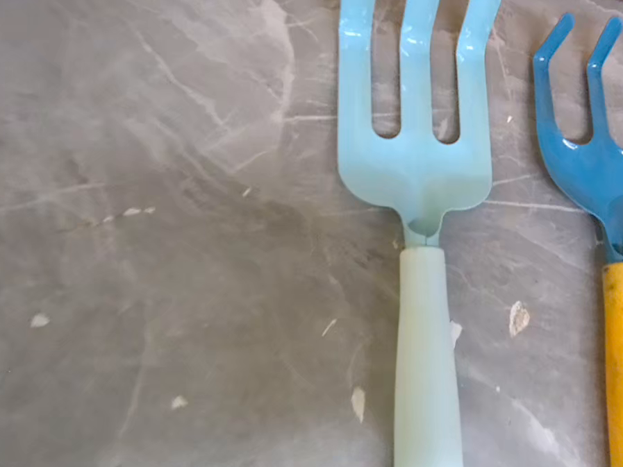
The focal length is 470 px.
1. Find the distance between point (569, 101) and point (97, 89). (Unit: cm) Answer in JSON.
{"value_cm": 19.5}
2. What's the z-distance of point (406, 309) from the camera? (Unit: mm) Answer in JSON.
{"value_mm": 168}
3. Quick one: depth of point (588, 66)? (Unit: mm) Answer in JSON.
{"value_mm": 200}
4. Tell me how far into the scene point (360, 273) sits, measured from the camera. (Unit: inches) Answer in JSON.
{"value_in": 7.3}
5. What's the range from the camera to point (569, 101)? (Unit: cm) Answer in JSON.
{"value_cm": 20.0}
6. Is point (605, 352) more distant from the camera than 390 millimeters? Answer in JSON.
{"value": false}
